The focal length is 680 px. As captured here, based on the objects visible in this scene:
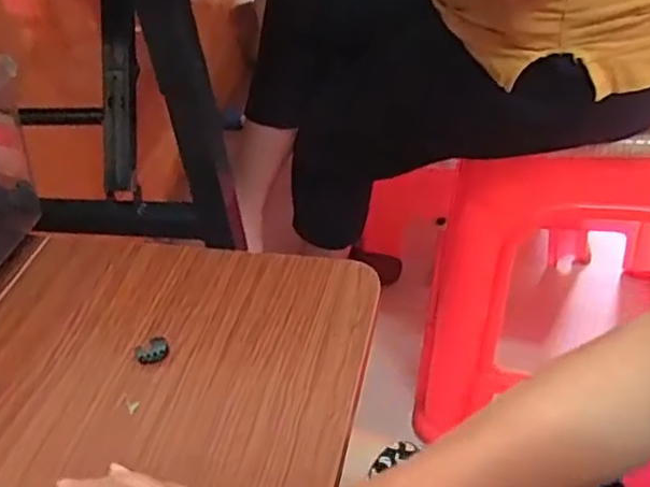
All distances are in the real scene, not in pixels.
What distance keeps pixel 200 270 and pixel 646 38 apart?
15.50 inches

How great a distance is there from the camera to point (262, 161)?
900 mm

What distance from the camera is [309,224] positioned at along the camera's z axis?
3.179 feet

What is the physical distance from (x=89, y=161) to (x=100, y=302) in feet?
0.62

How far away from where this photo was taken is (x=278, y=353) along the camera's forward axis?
1.476 ft

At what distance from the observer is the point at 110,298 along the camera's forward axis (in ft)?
1.60

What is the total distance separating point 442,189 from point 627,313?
396mm

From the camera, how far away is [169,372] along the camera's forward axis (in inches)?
17.31

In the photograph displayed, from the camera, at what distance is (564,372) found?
0.35 m

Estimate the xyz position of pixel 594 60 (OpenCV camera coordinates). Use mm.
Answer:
(218, -148, 560)

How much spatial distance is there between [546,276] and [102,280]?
35.10 inches

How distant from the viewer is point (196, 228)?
0.61 metres

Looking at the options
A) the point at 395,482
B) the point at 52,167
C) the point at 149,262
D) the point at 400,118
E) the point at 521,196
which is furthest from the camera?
the point at 400,118

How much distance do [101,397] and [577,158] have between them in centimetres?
49.5

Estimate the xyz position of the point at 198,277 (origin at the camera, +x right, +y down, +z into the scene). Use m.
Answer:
(-0.096, 0.026, 0.510)

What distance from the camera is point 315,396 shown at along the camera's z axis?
1.375 feet

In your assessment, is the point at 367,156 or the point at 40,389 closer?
the point at 40,389

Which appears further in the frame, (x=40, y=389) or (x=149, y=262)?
(x=149, y=262)

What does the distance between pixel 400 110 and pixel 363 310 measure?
0.49 m

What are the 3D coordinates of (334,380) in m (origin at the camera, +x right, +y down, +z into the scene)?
(0.006, 0.087, 0.432)

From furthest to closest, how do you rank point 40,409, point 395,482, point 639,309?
1. point 639,309
2. point 40,409
3. point 395,482

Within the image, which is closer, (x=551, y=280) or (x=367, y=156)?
(x=367, y=156)

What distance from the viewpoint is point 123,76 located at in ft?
1.92
